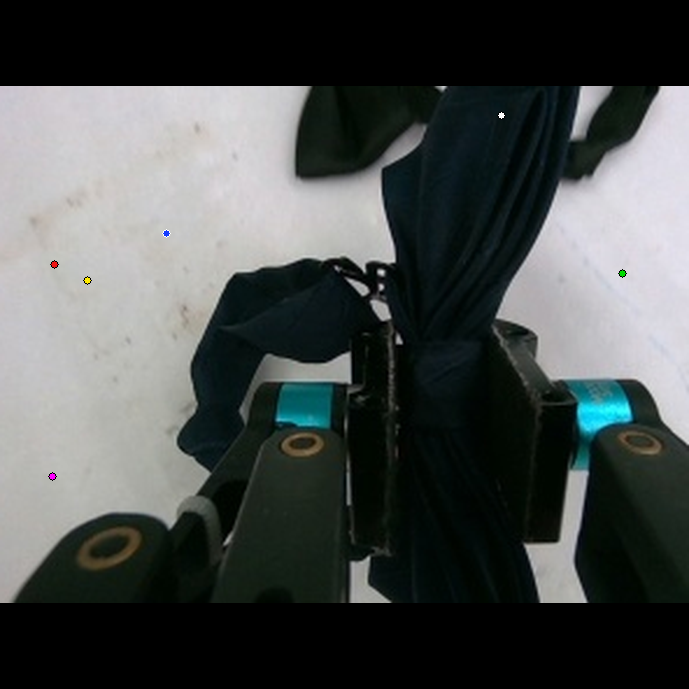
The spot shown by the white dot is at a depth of 7.5 centimetres.
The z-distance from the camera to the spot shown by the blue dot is 19.1 centimetres.
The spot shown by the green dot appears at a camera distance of 16.2 centimetres.
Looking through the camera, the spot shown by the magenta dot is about 17.5 centimetres away.
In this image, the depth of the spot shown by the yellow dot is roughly 19.1 centimetres.
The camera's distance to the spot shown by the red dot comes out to 19.5 centimetres.
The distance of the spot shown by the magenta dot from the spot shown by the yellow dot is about 6.9 centimetres.
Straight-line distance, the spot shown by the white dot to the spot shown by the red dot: 17.7 centimetres.
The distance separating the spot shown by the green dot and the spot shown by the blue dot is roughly 16.2 centimetres.
